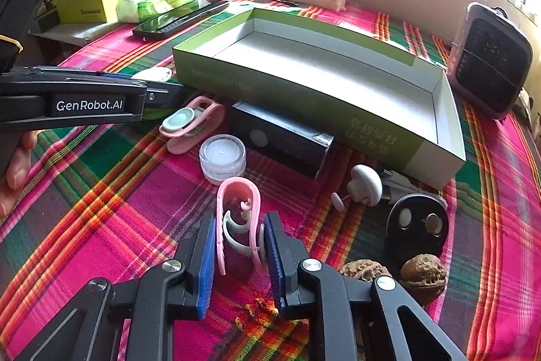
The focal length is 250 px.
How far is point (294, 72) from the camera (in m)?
0.223
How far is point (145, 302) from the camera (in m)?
0.057
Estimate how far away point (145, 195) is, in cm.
14.2
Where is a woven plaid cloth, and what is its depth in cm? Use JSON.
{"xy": [107, 205], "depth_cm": 13.8}
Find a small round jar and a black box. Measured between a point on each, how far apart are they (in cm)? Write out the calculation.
Small round jar: at (223, 154), depth ≈ 14.0 cm
Black box: at (283, 139), depth ≈ 14.3 cm
Difference in the image plane ≈ 3.6 cm
Depth difference = 14.3 - 14.0 = 0.3 cm
Distance = √(difference in the image plane² + depth difference²) = √(3.6² + 0.3²) = 3.6 cm
